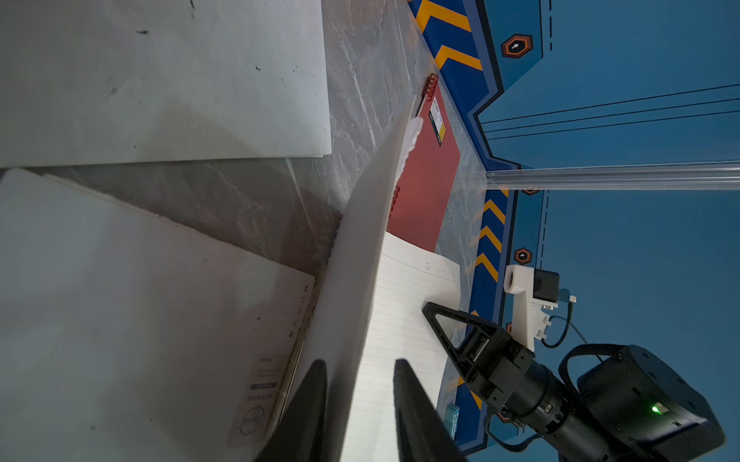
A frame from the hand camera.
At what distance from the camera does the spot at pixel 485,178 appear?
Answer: 73.4 cm
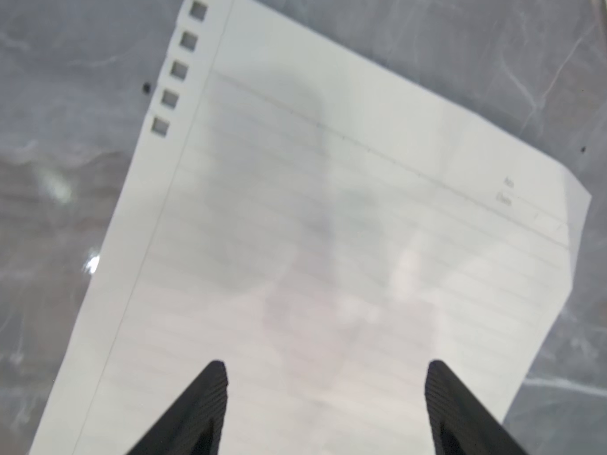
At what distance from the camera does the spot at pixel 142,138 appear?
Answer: 10.7 cm
